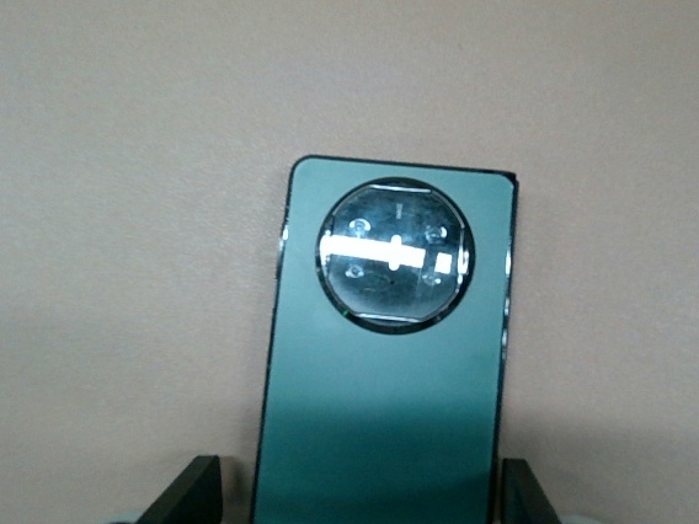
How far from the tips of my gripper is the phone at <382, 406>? about 4.0 centimeters
